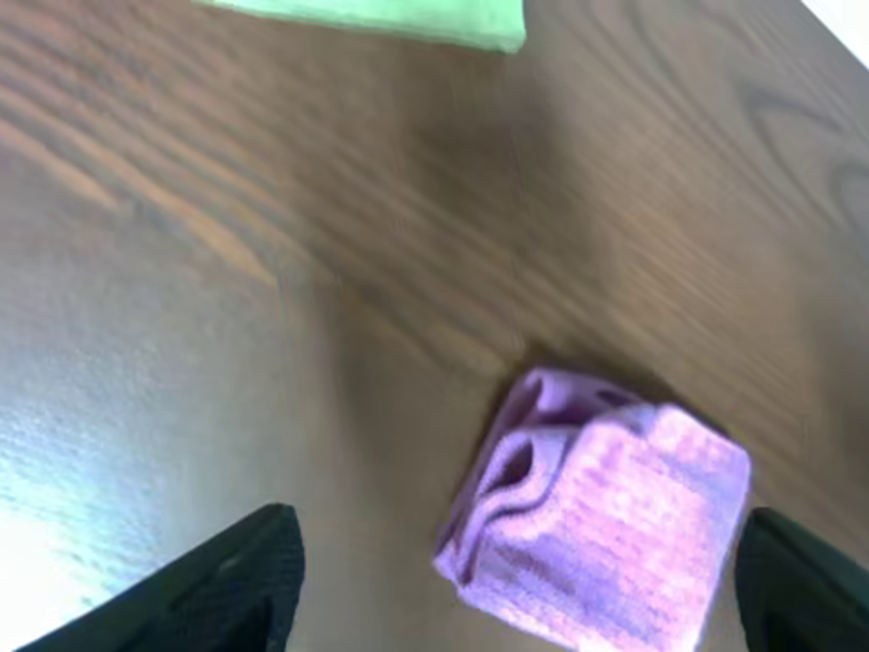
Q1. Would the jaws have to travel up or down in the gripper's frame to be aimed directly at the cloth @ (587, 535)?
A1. Move the gripper down.

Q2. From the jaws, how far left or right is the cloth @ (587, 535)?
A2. Maybe 35 mm right.

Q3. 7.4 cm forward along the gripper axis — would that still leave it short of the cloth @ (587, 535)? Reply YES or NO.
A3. YES.

